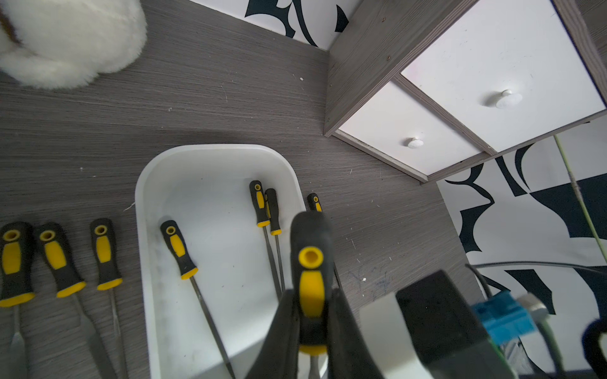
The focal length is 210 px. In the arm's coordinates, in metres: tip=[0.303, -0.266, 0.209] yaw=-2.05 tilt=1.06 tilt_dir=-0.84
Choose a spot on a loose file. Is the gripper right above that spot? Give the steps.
Loose file: at (178, 249)
Where the gripper would land: (220, 301)
Error right in the image ≈ -0.052 m
Error up in the image ≈ 0.046 m
Image right, in the arm's axes = (cos(yaw), sin(yaw)) = (cos(-2.05), sin(-2.05)) = (-0.461, -0.887)
Image up, in the arm's axes = (-sin(yaw), cos(yaw)) = (0.887, -0.461)
Move = error right · image right + error up · image up = -0.052 · (-0.461, -0.887) + 0.046 · (0.887, -0.461) = (0.065, 0.025) m
Goal = tip + move = (0.303, -0.266) + (0.065, 0.025) = (0.368, -0.241) m
Distance to move = √(0.065² + 0.025²) = 0.070 m
Lined up (within 0.02 m)? 0.070 ≥ 0.02, so no
